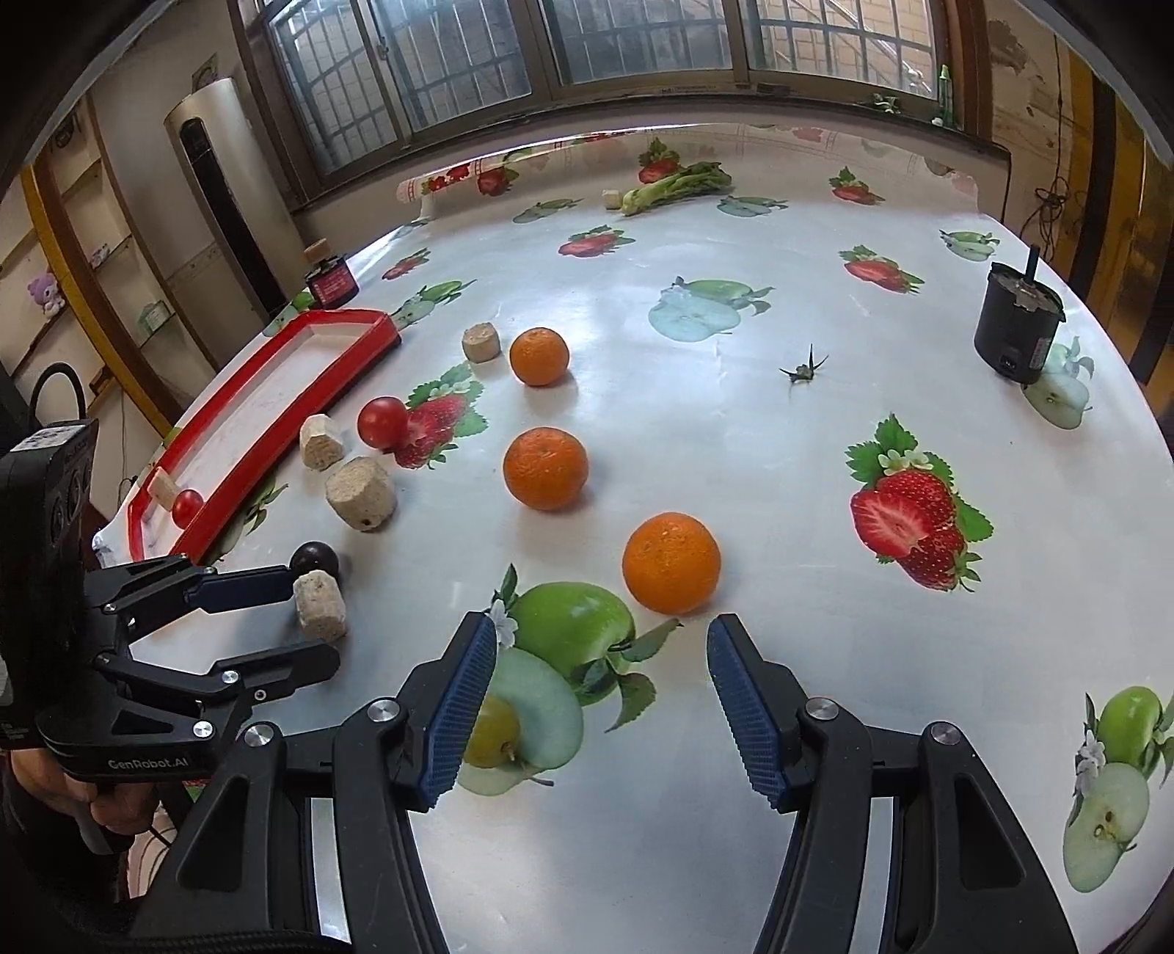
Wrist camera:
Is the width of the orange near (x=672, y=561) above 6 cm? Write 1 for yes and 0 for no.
0
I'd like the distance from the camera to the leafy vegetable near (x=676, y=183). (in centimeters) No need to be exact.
Roughly 43 cm.
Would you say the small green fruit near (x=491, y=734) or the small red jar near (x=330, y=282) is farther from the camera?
Farther: the small red jar
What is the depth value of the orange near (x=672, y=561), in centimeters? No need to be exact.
Roughly 14 cm from the viewpoint.
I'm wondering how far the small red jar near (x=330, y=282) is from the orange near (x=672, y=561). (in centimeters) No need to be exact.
54 cm or so.
